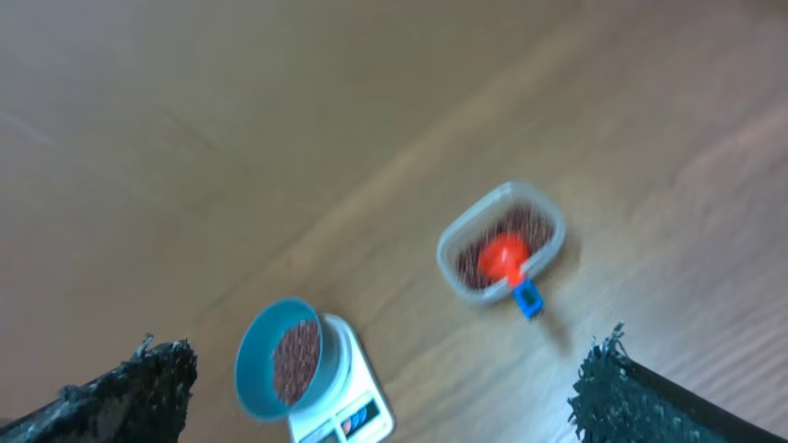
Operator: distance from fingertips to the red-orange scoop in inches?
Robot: I'd put it at 17.2 in.
